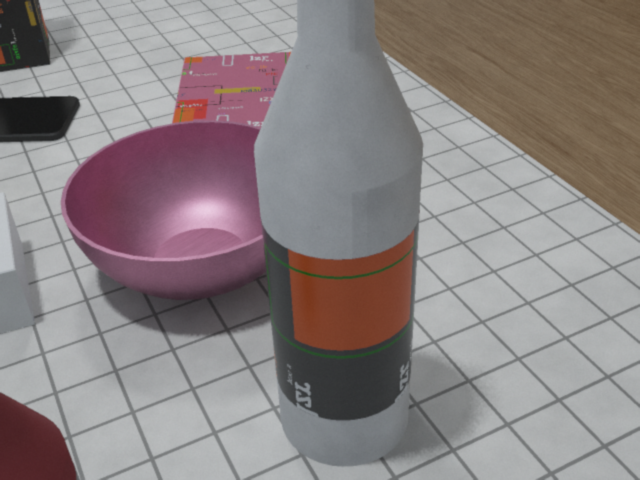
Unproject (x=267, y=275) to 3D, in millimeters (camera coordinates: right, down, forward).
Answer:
(-26, 18, 386)

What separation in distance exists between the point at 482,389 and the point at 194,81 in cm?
46.1

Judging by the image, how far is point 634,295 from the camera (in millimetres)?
539

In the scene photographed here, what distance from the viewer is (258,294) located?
1.814ft

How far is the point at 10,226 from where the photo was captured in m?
0.551

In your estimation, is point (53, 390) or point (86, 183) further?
point (86, 183)

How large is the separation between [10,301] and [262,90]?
0.349m

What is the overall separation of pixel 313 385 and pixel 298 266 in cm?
7.8

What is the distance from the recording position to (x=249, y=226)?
0.604 meters

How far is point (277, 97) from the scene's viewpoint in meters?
0.331

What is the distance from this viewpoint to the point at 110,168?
1.933 feet

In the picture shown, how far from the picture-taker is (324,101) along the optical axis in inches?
12.35

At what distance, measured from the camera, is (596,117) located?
2011mm

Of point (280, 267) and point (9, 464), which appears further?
point (280, 267)

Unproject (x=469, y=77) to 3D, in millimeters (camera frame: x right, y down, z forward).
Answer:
(422, -459, 2210)

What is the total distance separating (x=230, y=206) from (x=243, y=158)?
3.9 cm

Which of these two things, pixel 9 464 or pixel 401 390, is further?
pixel 401 390
